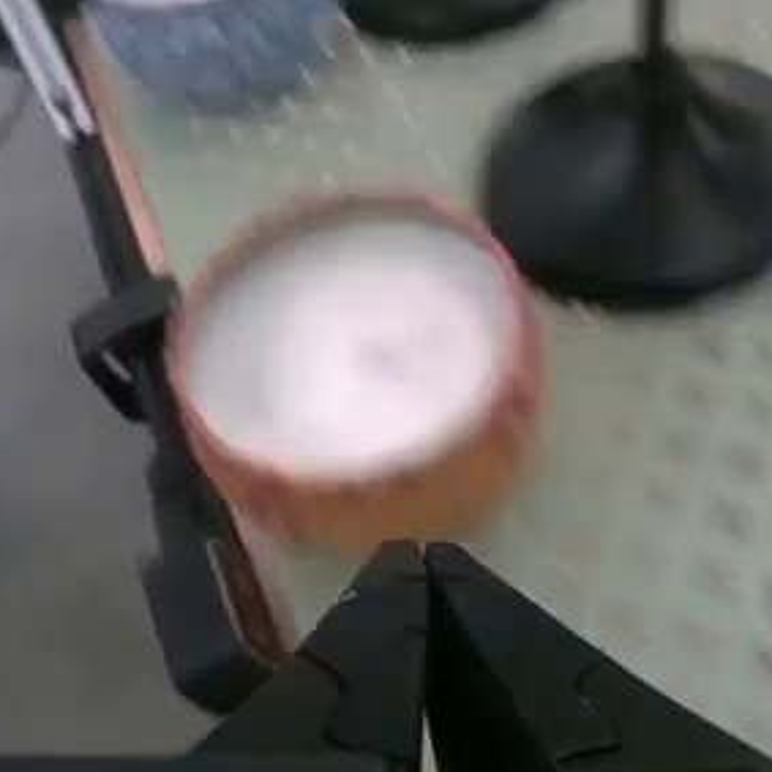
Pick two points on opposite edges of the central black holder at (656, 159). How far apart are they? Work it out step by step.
True size ≈ 5.9 cm
Opposite edges: (568, 298), (737, 63)
Size in pixels = sqrt((737 - 568)^2 + (298 - 63)^2) = 289 px
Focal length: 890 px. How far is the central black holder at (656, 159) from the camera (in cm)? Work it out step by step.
Depth = focal length * true size / size in pixels = 890 * 5.9 / 289 = 18.2 cm
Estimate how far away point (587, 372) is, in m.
0.165
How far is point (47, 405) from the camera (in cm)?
148.5
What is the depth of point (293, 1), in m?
0.204
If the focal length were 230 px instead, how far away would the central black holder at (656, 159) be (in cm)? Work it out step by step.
Depth = focal length * true size / size in pixels = 230 * 5.9 / 289 = 4.7 cm
